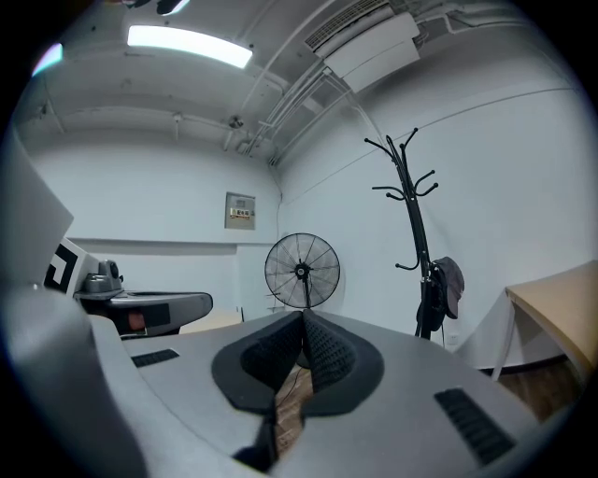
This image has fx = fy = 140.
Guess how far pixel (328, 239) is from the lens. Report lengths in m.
Approximately 1.784 meters.
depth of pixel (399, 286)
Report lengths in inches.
Approximately 43.4 inches.
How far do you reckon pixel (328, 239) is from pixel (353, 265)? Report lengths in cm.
Approximately 46.8 centimeters.
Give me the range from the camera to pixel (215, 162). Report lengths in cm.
Approximately 199.3 centimeters.
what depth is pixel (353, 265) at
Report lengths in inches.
Approximately 58.7 inches.
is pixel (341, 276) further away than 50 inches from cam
Yes.
